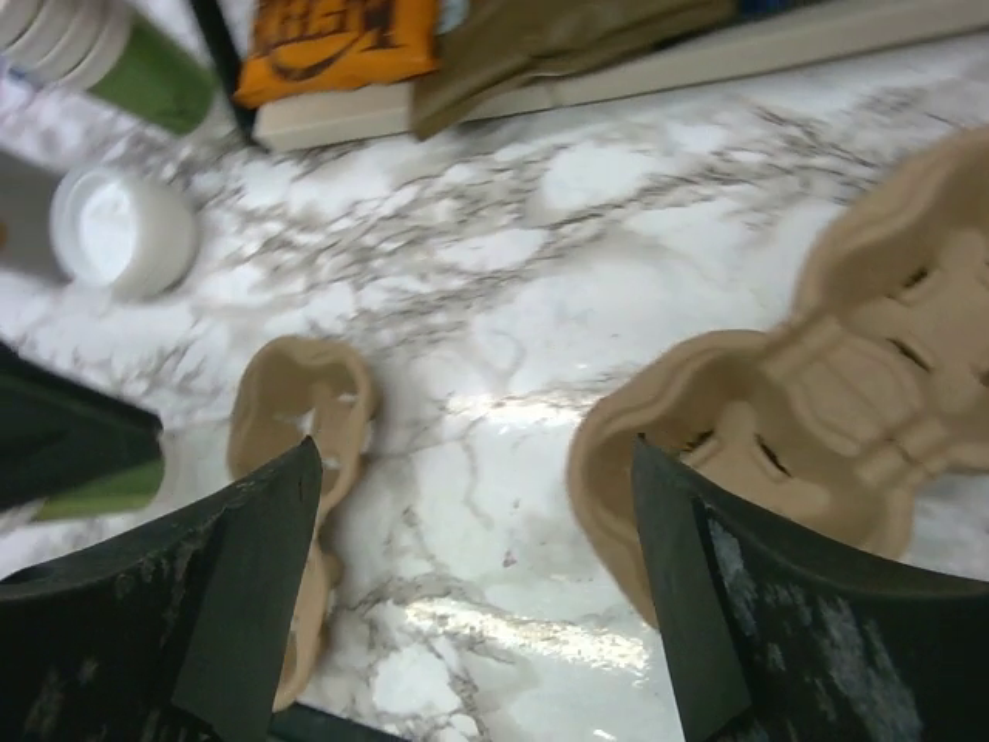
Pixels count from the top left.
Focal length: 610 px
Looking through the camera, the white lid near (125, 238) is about 46.4 cm away.
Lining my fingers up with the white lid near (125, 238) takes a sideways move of 27.9 cm to the left.
